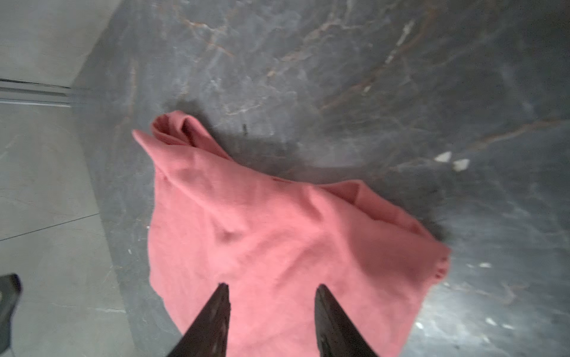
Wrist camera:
Estimate how far from the lens the coral-red t-shirt at x=278, y=231 is. (in millimetres)
135
Estimate how far from the lens the point at x=81, y=196 is. (in millimetres)
518
Estimate how far from the lens the point at x=433, y=140 is. (in millimetres)
97
Estimate how far from the lens the point at x=271, y=172 is. (in millimetres)
157
Estimate how far from the lens the point at x=206, y=232 is. (in millimetres)
178
Estimate how far from the lens the point at x=453, y=296 is. (in millimetres)
104
